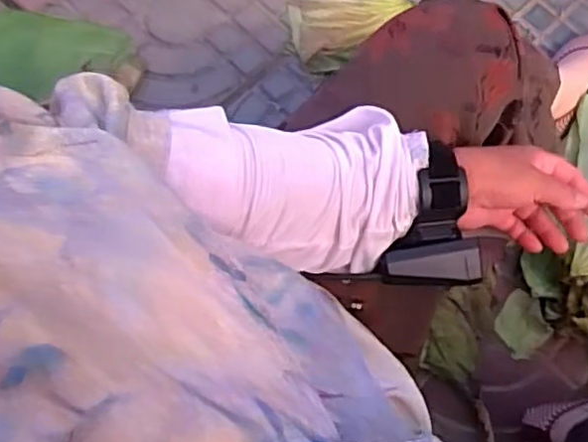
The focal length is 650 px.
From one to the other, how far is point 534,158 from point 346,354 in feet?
0.772

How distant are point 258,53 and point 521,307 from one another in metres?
0.514

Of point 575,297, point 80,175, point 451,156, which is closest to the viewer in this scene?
point 80,175

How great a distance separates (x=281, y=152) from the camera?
423mm

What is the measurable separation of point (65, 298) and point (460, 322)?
2.142 feet

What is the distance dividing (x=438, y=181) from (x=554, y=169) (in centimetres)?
10.8

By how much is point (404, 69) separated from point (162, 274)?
30.7 centimetres

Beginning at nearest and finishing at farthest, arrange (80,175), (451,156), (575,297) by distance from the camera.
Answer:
(80,175) < (451,156) < (575,297)

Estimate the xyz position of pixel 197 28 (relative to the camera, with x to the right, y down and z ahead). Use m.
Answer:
(-0.135, -0.284, 0.985)

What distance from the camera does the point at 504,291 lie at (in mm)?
814

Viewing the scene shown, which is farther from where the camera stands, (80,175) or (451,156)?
(451,156)

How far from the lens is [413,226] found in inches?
17.73

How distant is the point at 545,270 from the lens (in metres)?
0.775

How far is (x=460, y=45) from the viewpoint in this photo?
47.9cm

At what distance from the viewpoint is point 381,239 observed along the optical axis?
0.442 m

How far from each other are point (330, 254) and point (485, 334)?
44.4 centimetres

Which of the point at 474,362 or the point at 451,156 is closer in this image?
the point at 451,156

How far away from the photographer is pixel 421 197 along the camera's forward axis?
0.441 m

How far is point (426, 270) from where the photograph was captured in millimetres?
450

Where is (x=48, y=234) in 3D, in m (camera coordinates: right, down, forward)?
(-0.078, 0.003, 0.239)

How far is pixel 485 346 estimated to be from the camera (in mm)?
805

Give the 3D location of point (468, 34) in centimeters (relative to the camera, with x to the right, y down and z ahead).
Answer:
(13.5, -14.5, 48.1)
